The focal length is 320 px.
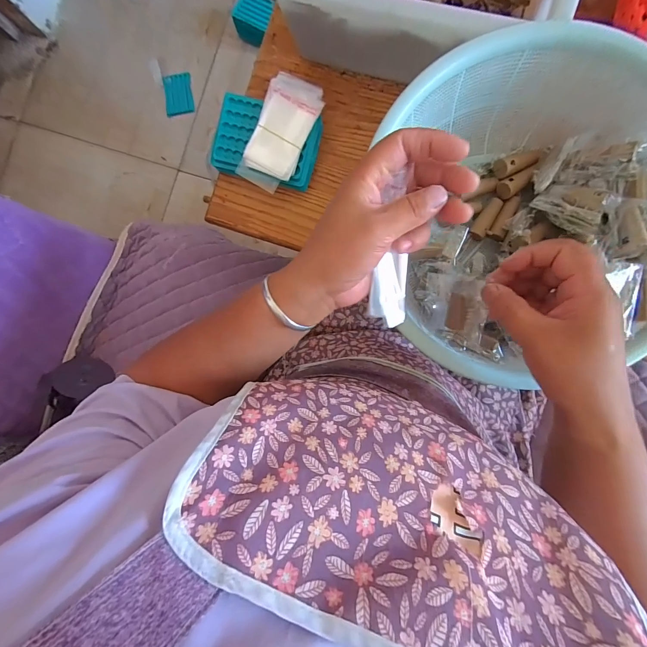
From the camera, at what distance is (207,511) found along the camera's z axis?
0.156 meters

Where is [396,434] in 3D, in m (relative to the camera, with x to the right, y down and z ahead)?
(0.048, 0.074, 0.211)

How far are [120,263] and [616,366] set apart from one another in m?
0.680

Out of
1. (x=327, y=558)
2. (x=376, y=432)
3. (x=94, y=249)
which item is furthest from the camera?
(x=94, y=249)

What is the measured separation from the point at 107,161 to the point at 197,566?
1.251m

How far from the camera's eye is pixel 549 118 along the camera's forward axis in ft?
1.175

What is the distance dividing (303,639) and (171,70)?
4.447ft

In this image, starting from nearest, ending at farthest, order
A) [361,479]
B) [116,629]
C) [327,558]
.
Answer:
[116,629] → [327,558] → [361,479]

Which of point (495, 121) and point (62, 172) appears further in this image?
point (62, 172)

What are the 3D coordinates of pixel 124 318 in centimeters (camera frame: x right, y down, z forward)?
(-34.2, -0.8, 54.6)

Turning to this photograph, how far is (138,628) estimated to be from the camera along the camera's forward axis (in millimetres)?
119

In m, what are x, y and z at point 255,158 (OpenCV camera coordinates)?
(-0.087, -0.210, 0.404)

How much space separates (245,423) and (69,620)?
10.2 cm

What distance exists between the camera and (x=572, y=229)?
32.6cm

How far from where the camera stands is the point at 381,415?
224 millimetres

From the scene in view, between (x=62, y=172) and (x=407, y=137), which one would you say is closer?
(x=407, y=137)

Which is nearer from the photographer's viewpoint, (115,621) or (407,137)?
(115,621)

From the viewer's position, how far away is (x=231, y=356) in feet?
0.919

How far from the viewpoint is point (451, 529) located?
0.177 metres

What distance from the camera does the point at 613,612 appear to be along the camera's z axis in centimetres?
15.4

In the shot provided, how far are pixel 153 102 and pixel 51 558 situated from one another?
1.251m

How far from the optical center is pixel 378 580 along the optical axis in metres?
0.148

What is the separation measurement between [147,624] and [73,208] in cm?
124.1
